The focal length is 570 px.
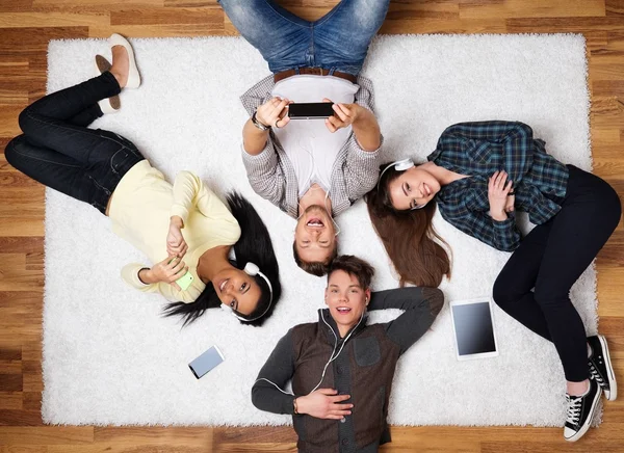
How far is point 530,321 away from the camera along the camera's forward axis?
2.39m

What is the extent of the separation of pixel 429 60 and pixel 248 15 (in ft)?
2.76

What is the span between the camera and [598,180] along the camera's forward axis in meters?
2.26

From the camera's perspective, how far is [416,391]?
249cm

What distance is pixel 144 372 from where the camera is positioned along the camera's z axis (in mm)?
2539

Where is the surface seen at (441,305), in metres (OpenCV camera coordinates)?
(0.55, 0.34, 2.40)

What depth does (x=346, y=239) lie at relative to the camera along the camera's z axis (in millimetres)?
2539

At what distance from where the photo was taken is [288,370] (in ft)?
7.89

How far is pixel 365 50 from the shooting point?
2.44m

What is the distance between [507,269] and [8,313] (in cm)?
223

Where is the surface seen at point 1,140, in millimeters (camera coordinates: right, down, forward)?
(-1450, -401, 2656)

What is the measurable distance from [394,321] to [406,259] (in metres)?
0.28

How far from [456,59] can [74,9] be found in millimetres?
1798

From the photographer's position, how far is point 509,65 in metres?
2.59

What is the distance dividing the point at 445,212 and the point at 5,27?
2.22m

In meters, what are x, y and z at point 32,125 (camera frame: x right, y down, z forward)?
(-1.21, -0.44, 2.46)

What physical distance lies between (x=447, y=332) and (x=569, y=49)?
1.40 meters

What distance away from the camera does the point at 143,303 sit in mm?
2553
